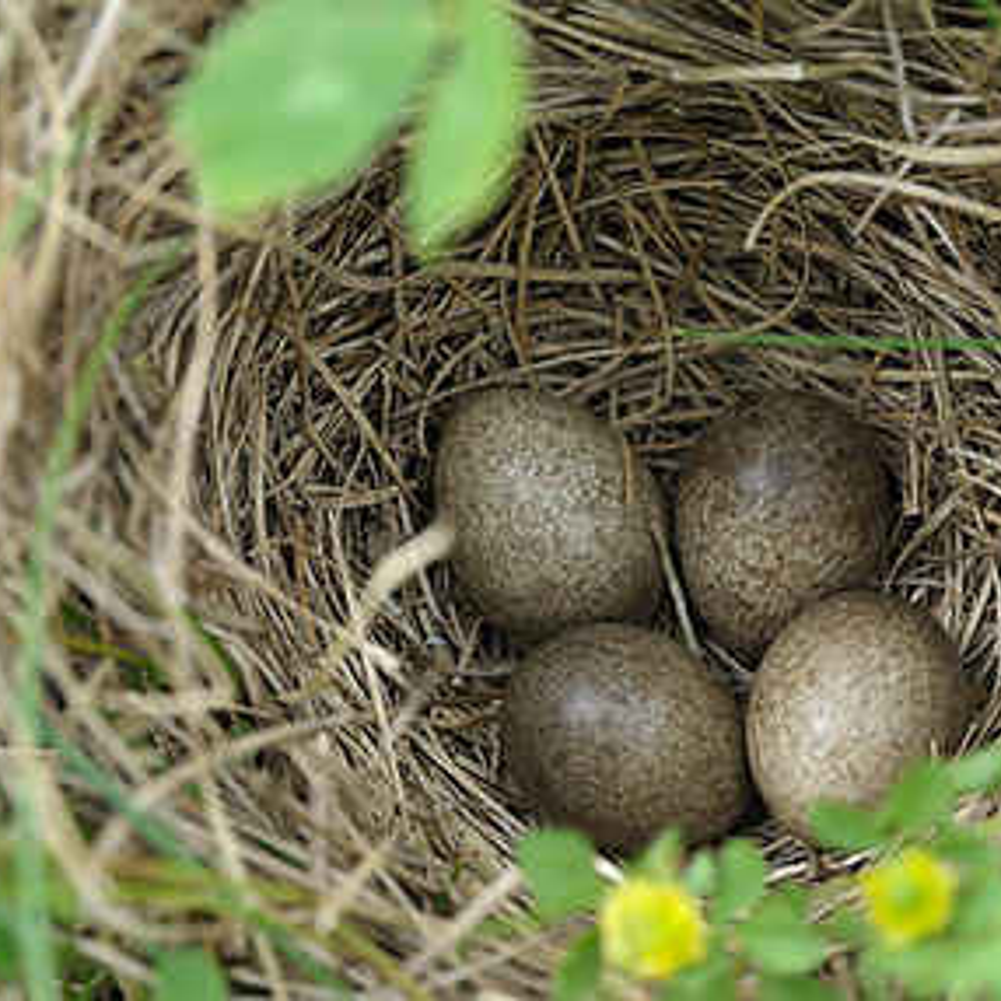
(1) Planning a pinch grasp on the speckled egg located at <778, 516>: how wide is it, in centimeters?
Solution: 1.7
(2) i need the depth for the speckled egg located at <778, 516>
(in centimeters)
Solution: 19.8
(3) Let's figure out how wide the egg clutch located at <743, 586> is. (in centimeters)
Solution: 3.8
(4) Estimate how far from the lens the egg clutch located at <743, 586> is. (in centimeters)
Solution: 20.0
